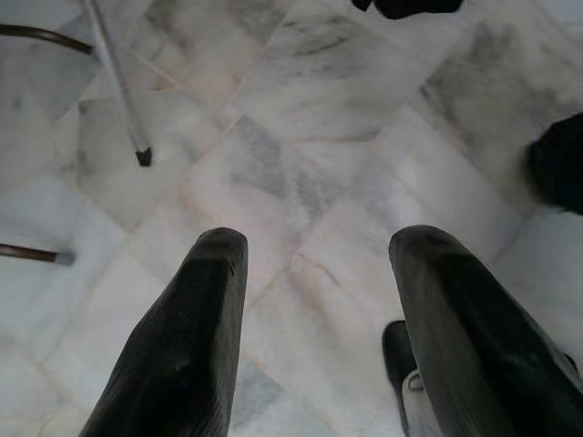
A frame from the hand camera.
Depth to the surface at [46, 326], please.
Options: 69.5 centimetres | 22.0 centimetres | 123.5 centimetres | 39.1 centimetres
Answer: 69.5 centimetres
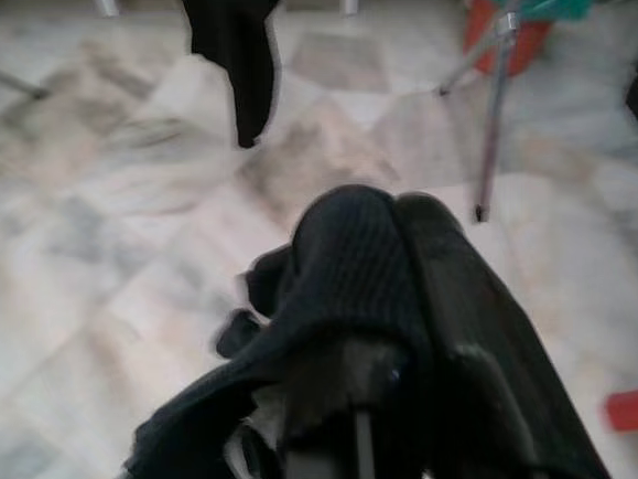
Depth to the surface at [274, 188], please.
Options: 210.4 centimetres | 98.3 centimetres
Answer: 98.3 centimetres
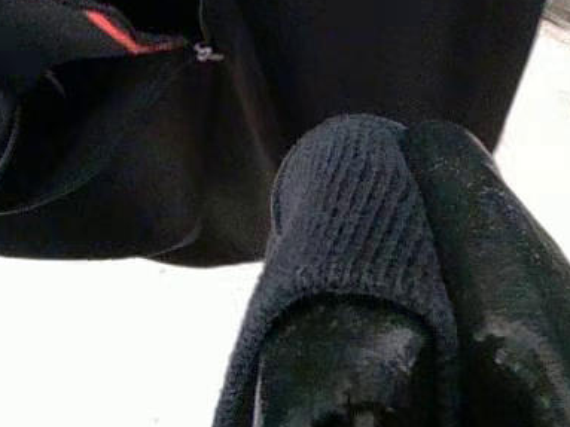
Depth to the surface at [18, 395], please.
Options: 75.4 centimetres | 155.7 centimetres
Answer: 75.4 centimetres
